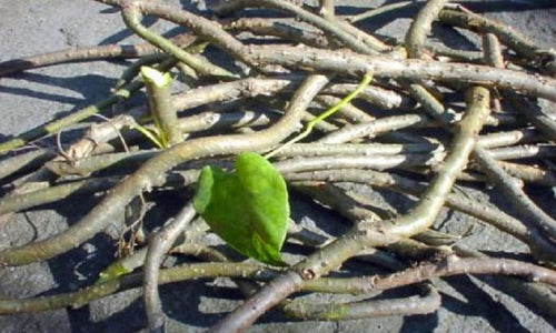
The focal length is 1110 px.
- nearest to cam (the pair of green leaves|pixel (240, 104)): The pair of green leaves
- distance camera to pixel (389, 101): 87 cm
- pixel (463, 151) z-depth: 82 cm
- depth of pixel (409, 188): 82 cm
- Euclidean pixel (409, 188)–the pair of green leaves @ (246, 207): 16 cm
